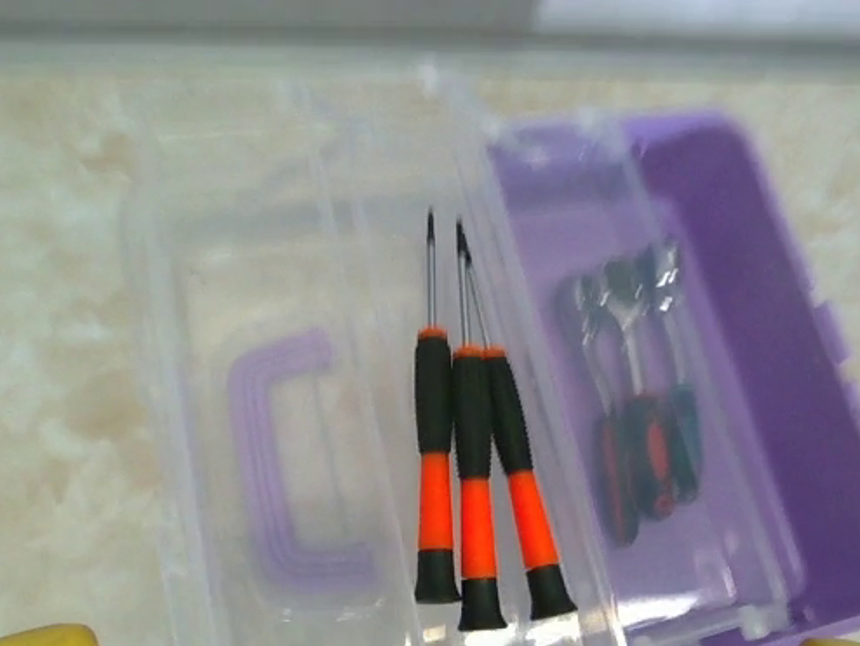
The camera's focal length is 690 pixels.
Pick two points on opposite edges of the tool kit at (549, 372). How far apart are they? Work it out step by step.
Actual size ≈ 33.2 cm
Edge pixels: (164, 446), (831, 318)
Size in pixels = √((831 - 164)² + (446 - 318)²) = 679 px
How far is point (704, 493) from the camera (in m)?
0.374
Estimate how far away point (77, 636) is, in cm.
8.8
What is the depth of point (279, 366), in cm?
35.0
